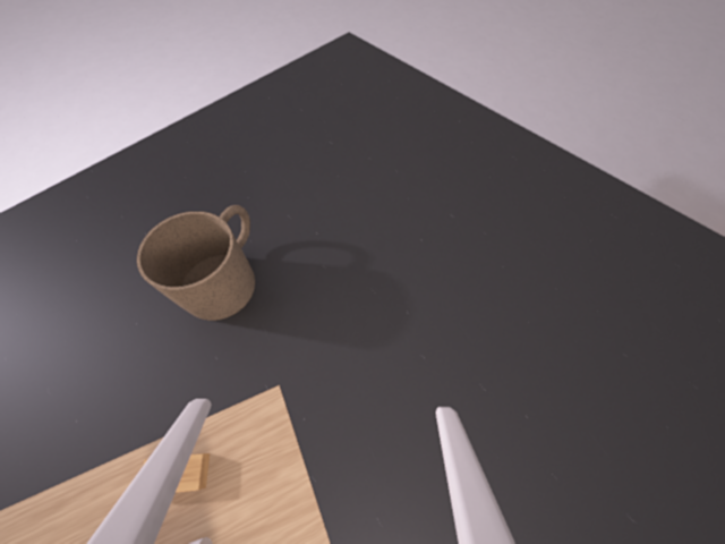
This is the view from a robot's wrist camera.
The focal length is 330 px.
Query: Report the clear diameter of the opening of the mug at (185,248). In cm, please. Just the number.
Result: 8.7
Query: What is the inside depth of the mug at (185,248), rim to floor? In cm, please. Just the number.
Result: 8.2
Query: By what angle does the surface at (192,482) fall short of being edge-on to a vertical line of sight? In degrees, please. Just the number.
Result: 90
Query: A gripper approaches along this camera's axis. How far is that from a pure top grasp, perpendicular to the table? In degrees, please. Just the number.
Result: 28
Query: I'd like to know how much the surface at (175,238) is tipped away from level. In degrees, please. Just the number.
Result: 89
